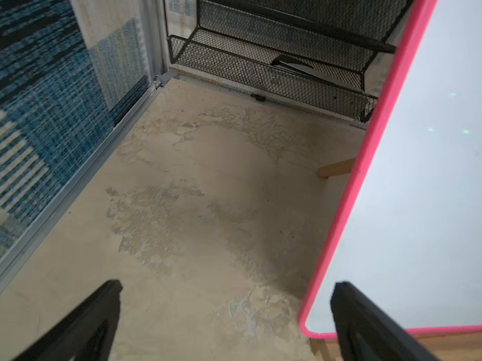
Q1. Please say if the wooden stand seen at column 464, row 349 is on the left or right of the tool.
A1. right

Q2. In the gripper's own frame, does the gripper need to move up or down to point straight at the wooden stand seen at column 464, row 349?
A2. down

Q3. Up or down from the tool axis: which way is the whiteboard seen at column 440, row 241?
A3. down

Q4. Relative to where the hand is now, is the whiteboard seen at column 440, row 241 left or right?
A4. right

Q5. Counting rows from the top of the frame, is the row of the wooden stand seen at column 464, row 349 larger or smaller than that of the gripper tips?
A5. larger

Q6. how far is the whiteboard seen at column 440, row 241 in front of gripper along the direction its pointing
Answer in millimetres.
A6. approximately 50 mm

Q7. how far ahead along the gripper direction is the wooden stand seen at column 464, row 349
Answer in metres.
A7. approximately 0.040 m

